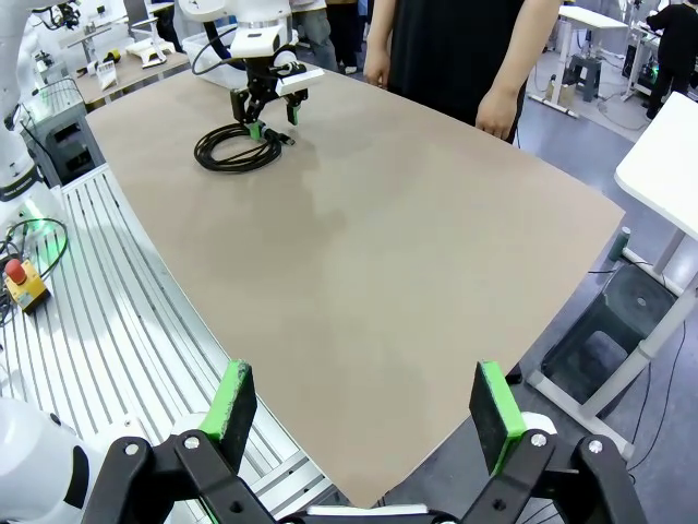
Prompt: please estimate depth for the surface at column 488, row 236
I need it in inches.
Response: About 19.6 inches.

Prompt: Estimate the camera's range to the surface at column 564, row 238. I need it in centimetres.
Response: About 49.4 centimetres.

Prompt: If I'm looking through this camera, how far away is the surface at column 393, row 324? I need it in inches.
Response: About 16.1 inches.

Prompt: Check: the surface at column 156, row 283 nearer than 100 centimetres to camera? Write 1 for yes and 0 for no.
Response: 1

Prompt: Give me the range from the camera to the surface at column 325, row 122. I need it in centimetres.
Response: About 72.4 centimetres.

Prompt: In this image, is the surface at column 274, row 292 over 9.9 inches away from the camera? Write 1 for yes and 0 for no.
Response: 1

